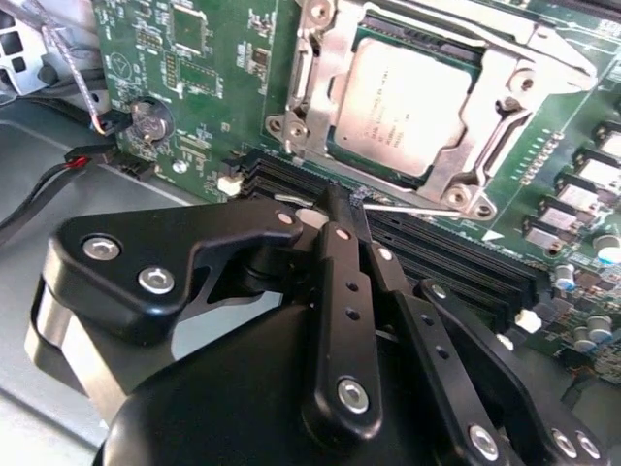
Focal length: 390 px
Depth reading at the spot at pixel (401, 324)?
=> Depth: 9.3 cm.
I'd like to know how much farther the spot at pixel (538, 372) is than the spot at pixel (164, 357) from where the camera is.
=> About 11.3 cm.
How much greater is the camera distance to the spot at pixel (112, 145) than to the spot at pixel (182, 373)?
=> 15.6 cm.
What's the camera-distance offset of the spot at pixel (27, 431) beyond the spot at pixel (394, 374)?
=> My estimate is 4.6 cm.
how far the spot at pixel (112, 145) from the spot at pixel (182, 373)
=> 19.5 cm or so.
